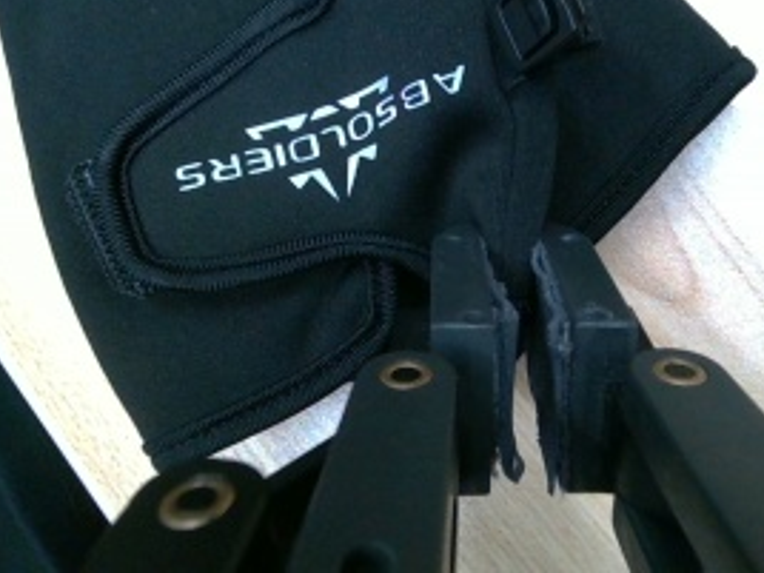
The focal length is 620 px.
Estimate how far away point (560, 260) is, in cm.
8.1
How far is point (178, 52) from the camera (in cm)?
8.6
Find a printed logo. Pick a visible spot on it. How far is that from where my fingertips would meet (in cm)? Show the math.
Where the fingertips would meet: pixel (504, 266), depth ~ 11.2 cm
Printed logo: pixel (315, 138), depth ~ 8.0 cm
Ahead = object depth - fingertip depth = 8.0 - 11.2 = -3.2 cm
Right of the fingertips ~ -2.7 cm
Down from the fingertips ~ -1.9 cm
Distance = sqrt(ahead**2 + right**2 + down**2) = sqrt((-3.2)**2 + (-2.7)**2 + (-1.9)**2) = 4.6 cm
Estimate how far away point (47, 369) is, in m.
0.132
